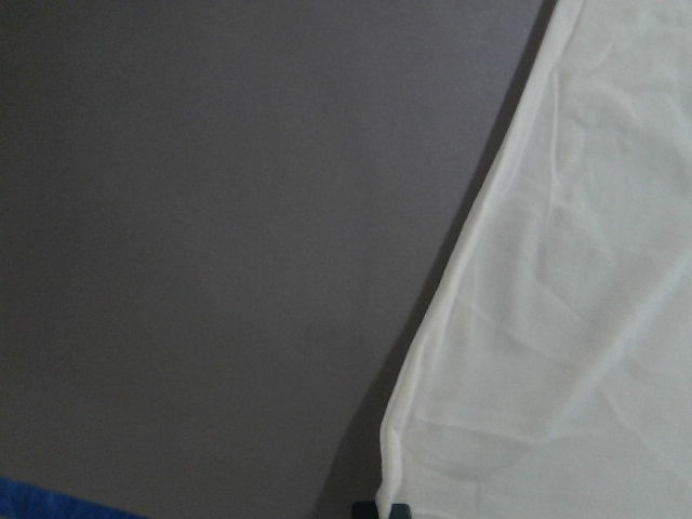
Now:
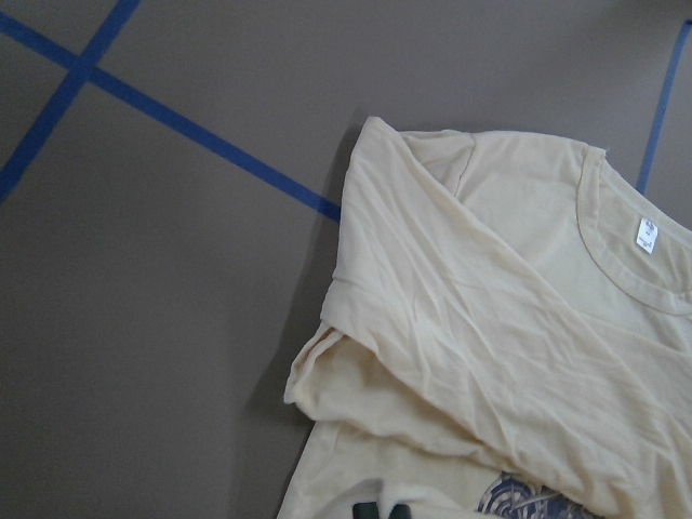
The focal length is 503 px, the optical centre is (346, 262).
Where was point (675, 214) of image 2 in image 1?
out of view
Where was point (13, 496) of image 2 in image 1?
out of view
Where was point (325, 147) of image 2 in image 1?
out of view
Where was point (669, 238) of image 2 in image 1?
out of view
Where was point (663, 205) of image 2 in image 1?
out of view
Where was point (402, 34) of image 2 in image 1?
out of view
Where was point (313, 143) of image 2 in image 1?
out of view
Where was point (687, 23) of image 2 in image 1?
out of view
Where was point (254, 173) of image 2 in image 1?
out of view
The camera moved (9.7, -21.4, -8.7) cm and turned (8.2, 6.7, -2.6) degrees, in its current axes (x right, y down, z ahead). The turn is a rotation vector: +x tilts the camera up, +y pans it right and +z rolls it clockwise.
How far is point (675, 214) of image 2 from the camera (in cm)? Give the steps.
In image 1: out of view, so can't triangulate
Estimated depth: about 44.2 cm
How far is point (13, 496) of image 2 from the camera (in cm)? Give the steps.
In image 1: out of view, so can't triangulate
Estimated depth: about 24.4 cm
